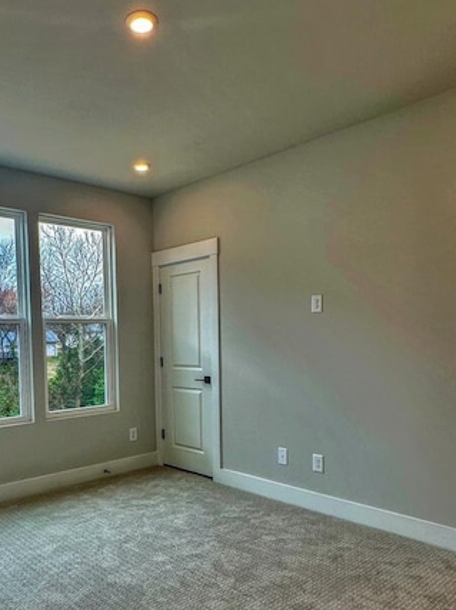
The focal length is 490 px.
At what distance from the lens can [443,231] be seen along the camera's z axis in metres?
3.16

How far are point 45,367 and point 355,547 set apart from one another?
9.02ft

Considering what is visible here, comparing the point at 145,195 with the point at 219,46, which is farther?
the point at 145,195

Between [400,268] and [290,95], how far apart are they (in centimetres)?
125

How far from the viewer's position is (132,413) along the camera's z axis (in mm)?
4660

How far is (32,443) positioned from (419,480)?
2.93m

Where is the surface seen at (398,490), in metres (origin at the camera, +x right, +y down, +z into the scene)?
(1.07, 1.22, 3.23)

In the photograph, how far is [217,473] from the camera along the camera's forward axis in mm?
4242

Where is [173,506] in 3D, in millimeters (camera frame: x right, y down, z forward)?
(-430, 1566, 3610)

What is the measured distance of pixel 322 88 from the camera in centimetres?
307

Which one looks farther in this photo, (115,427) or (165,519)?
(115,427)

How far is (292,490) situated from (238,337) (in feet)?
4.26

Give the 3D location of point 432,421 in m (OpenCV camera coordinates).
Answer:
(1.22, 0.74, 3.12)

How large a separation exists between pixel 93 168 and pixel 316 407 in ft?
8.54

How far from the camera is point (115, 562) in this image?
2.64 m

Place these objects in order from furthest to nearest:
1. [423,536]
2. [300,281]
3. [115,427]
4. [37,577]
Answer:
[115,427]
[300,281]
[423,536]
[37,577]

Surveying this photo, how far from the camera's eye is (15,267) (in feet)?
13.0

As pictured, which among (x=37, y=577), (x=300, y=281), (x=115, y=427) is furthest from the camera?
(x=115, y=427)

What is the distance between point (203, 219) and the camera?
178 inches

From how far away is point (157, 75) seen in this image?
9.06 feet

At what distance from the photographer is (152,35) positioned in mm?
2401

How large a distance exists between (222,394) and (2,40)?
298 cm
